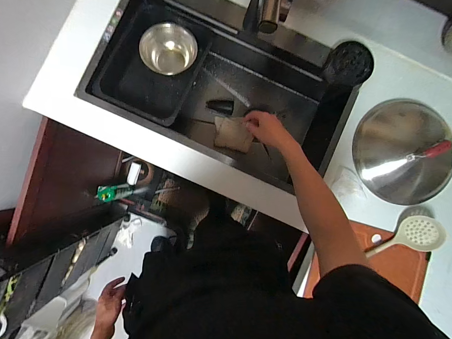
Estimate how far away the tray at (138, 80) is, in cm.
76.0
